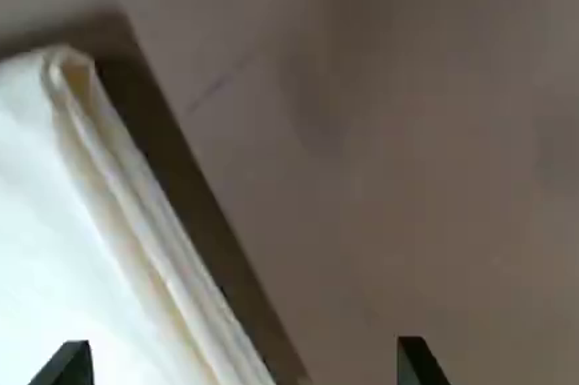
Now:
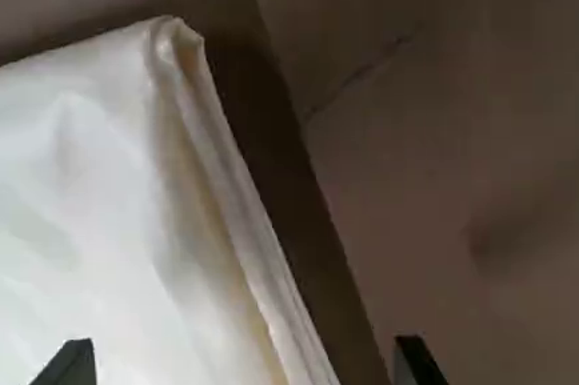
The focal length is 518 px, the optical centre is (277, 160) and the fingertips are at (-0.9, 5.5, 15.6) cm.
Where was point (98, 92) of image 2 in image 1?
[7, 108]
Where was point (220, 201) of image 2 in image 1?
[116, 191]
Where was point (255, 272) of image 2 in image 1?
[151, 240]
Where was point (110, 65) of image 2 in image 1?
[14, 87]
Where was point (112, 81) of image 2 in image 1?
[17, 100]
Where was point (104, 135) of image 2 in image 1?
[17, 141]
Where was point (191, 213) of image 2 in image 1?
[92, 200]
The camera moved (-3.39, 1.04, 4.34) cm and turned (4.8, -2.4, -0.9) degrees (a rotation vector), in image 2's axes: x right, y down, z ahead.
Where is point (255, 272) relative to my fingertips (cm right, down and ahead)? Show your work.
Same point in image 1: (151, 240)
Lens distortion: small
Without the rotation = (151, 240) rotated by (-4.8, 2.4, 0.9) degrees = (170, 282)
Parallax in x = 170 - 255 = -85 px
Pixels from centre = 170 - 277 = -107 px
Depth = (focal length * move right - pixels from centre * move ahead) / parallax = (518 * (-3.39) - (-107) * 4.34) / (-85) = (-1756.02 - (-464.38)) / (-85) = -1291.64 / (-85) = 15.2 cm
Right of the camera = (x - centre x) * depth / focal length = (255 - 277) * 15.2 / 518 = -0.6 cm
Down from the camera = (y - centre y) * depth / focal length = (272 - 160) * 15.2 / 518 = 3.3 cm
Offset = (right, down, depth) - fingertips = (-0.6, 3.3, 15.2) - (-0.9, 5.5, 15.6) = (0.3, -2.2, -0.4) cm
Between the fingers? no
